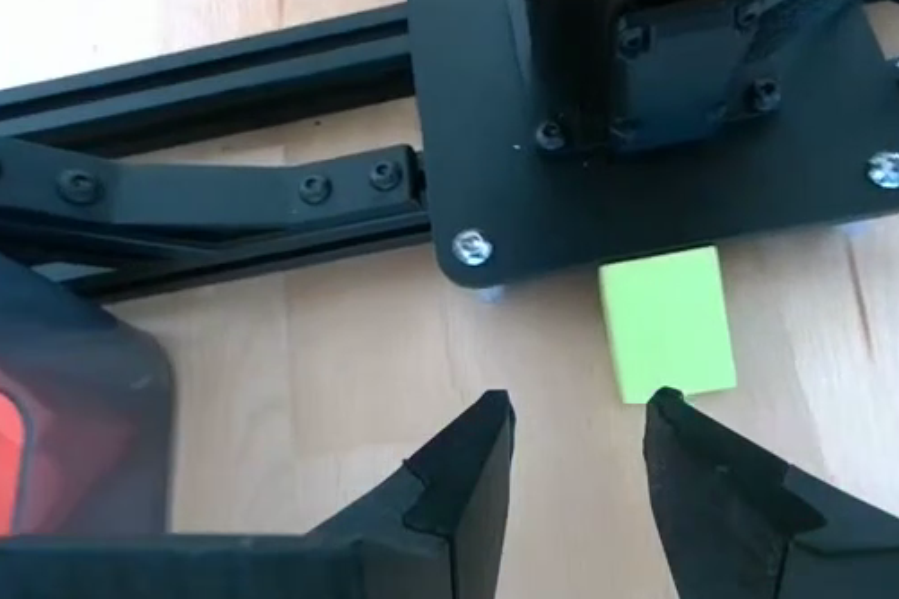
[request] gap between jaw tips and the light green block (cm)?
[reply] 5.1 cm away.
